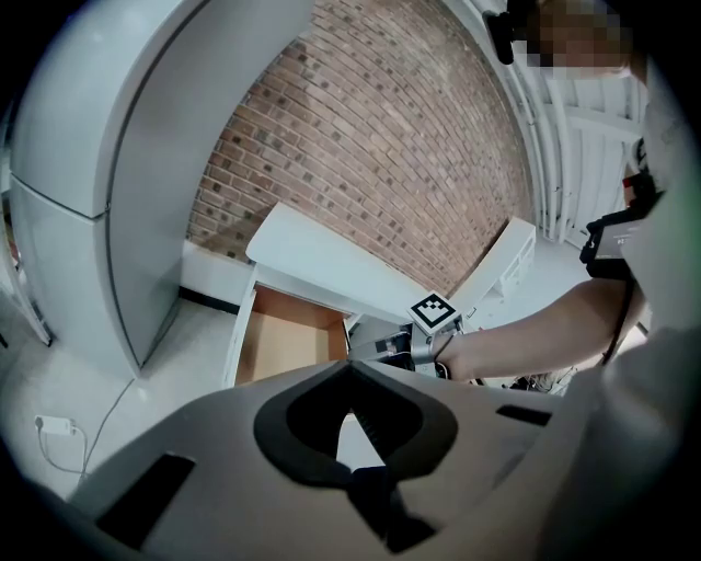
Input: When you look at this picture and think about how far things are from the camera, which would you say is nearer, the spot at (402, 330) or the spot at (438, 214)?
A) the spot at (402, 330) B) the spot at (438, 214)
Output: A)
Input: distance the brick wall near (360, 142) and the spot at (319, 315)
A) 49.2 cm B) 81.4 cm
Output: B)
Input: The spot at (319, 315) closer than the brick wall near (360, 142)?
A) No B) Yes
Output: B)
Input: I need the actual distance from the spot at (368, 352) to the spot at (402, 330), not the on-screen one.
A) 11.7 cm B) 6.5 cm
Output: B)
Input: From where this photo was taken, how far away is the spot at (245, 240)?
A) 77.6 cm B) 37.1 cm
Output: A)
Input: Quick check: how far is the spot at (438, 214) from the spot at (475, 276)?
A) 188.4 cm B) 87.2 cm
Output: B)
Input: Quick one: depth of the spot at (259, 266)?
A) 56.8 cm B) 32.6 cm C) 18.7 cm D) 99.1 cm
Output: B)
